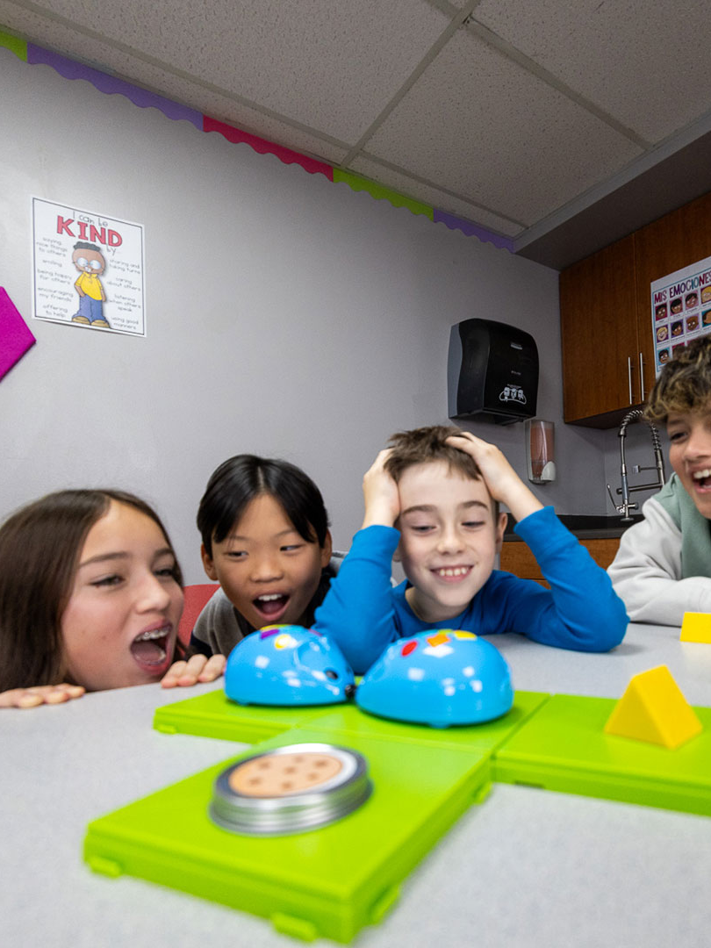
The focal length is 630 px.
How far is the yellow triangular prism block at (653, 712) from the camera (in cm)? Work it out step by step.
Edges: (605, 733), (679, 688)
Actual size ≈ 5.0 cm
Size in pixels = √((679 − 605)² + (733 − 688)²) = 87 px
Distance = focal length × actual size ÷ size in pixels = 630 × 5.0 ÷ 87 = 36.2 cm
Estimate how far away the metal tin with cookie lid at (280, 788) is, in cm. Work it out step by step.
Edges: (208, 811), (368, 770)
Actual size ≈ 7.0 cm
Size in pixels = √((368 − 208)² + (811 − 770)²) = 165 px
Distance = focal length × actual size ÷ size in pixels = 630 × 7.0 ÷ 165 = 26.7 cm
